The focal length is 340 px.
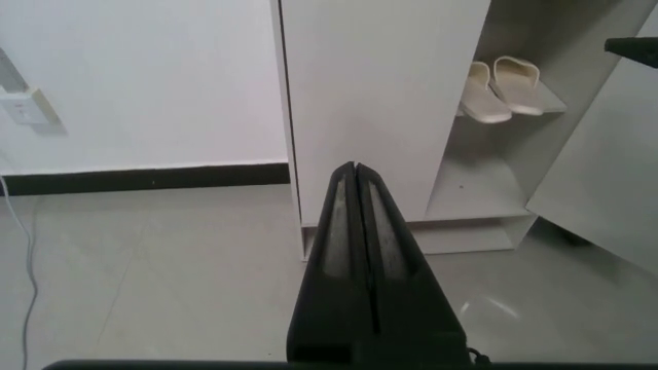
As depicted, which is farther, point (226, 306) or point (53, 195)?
point (53, 195)

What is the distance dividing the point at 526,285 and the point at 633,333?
0.231 m

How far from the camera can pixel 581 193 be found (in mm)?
659

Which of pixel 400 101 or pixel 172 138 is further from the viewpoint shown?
pixel 172 138

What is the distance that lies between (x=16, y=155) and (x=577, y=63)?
1.321 m

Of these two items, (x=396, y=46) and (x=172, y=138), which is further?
(x=172, y=138)

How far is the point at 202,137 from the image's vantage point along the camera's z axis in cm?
88.2

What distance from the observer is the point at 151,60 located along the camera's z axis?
738 mm

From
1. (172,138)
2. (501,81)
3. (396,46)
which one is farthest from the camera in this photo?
(172,138)

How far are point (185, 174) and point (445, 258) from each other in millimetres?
753

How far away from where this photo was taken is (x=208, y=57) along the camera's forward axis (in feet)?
2.431

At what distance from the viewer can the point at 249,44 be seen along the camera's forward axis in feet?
2.386

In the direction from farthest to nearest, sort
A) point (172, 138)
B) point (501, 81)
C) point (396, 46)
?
point (172, 138), point (501, 81), point (396, 46)

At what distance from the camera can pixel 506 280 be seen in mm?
823

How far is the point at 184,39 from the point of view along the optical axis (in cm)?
71.4

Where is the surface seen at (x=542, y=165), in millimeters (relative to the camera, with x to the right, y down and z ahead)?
(463, -50, 707)

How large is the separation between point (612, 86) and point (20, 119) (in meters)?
1.217

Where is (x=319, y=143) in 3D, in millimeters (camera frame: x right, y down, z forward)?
(-13, -78, 567)

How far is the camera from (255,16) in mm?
690

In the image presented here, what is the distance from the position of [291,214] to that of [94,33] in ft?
1.992

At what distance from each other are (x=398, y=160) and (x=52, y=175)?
3.125ft

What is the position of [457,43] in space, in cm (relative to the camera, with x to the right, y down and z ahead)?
(18.1, -20.3, 46.0)

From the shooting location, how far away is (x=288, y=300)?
77.5 centimetres
